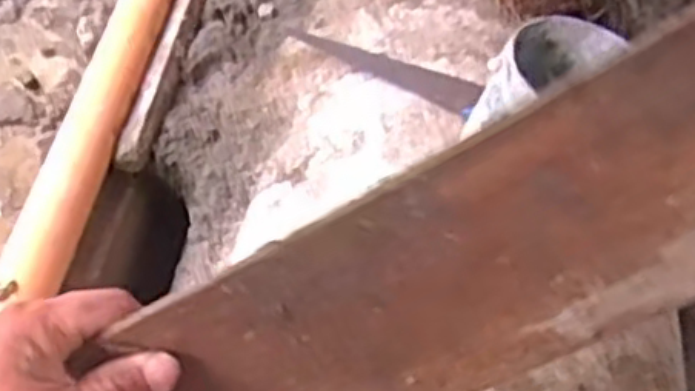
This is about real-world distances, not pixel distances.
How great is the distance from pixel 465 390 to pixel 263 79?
107.4 cm

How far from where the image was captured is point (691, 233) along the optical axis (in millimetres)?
387

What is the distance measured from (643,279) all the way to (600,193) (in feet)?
0.204

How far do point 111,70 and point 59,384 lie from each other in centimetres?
108.7

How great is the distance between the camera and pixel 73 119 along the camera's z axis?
135.8cm

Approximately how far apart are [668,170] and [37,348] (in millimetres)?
249

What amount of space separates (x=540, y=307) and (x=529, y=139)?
101mm

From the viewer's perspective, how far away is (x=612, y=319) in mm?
420

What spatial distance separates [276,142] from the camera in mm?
1341

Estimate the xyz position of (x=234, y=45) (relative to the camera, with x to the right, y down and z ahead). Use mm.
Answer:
(-185, -241, 1547)

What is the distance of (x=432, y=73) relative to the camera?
132.9cm

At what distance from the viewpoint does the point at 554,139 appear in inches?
13.25

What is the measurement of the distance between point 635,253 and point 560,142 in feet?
0.261

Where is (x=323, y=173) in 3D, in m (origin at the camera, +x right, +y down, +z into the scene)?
(-0.033, -0.028, 1.252)

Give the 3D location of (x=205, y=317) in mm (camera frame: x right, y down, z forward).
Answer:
(-60, 51, 395)

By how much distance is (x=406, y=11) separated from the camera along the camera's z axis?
4.761ft

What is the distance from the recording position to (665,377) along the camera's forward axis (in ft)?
3.885

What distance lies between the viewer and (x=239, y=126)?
140.9 cm
